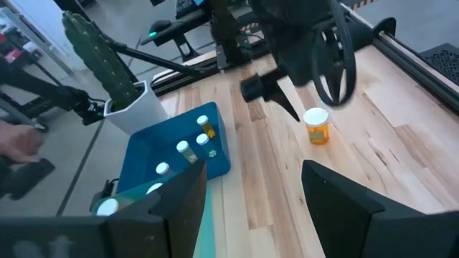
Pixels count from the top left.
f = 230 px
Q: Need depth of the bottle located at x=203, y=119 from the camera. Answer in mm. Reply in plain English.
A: The depth is 559 mm.
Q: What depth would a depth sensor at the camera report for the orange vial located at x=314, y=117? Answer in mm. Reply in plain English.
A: About 433 mm.
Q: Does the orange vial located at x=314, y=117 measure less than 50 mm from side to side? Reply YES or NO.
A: YES.
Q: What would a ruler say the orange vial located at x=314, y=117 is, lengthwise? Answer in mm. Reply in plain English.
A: 74 mm or so.
